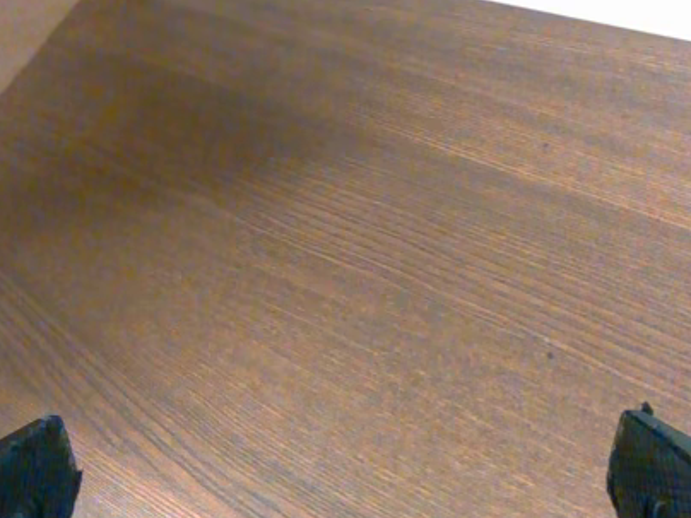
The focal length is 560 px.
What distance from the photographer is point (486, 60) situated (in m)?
0.423

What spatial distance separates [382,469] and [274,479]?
64 millimetres

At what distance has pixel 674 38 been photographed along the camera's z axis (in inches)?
15.64

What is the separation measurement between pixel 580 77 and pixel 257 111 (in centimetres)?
24.8

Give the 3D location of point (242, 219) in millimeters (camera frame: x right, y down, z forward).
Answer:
(-76, -29, 408)

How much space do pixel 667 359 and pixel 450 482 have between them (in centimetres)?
14.0

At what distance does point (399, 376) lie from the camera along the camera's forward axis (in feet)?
1.108

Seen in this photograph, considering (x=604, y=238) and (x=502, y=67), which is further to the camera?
(x=502, y=67)

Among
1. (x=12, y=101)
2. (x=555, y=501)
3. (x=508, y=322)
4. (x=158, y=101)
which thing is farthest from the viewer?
(x=12, y=101)

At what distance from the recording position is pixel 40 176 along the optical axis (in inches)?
18.36

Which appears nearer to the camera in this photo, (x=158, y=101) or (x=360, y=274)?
(x=360, y=274)

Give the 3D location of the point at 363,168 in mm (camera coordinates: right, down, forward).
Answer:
(13, -66, 404)

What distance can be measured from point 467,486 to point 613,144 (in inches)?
9.52

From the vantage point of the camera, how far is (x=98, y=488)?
0.347 metres

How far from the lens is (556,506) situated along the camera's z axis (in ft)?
0.963

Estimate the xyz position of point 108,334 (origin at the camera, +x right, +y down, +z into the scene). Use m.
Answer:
(-0.166, 0.053, 0.391)

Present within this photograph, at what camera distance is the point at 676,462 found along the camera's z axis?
7.8cm

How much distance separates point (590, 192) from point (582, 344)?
0.103 metres

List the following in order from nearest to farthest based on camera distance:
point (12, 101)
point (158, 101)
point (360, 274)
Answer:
point (360, 274) < point (158, 101) < point (12, 101)

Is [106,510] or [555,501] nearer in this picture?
[555,501]

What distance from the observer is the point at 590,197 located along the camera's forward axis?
0.360 metres

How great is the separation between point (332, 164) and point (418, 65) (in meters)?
0.108

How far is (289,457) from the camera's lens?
0.332m
